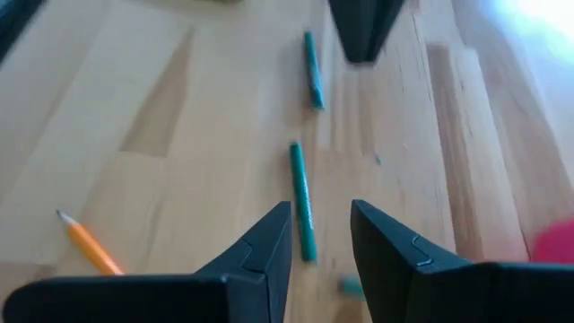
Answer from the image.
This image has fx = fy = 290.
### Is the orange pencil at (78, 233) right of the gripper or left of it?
left

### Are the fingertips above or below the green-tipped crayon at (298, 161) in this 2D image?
below

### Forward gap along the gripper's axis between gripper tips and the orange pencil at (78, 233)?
3.5 cm

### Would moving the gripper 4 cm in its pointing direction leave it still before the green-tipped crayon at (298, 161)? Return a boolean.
true

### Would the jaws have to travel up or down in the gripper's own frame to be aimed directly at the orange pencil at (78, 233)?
down

